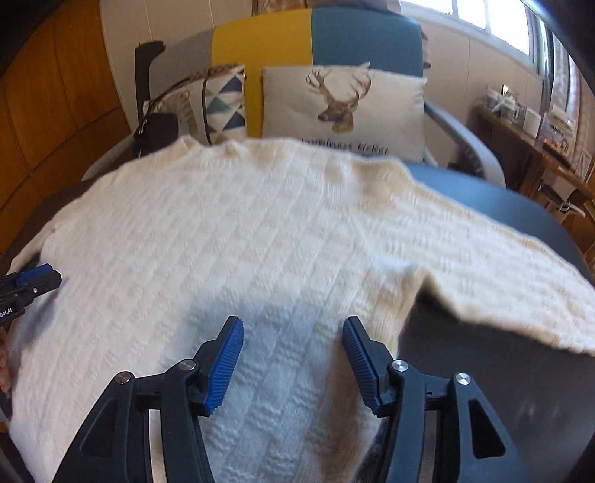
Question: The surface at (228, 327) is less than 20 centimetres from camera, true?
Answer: yes

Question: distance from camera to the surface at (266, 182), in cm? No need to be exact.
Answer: 23 centimetres

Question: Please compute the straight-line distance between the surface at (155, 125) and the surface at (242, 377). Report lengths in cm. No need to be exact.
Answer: 80 centimetres

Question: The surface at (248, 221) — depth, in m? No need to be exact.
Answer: 0.20 metres

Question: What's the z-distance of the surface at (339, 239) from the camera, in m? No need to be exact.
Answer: 0.17 metres

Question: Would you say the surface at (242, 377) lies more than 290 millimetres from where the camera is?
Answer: no

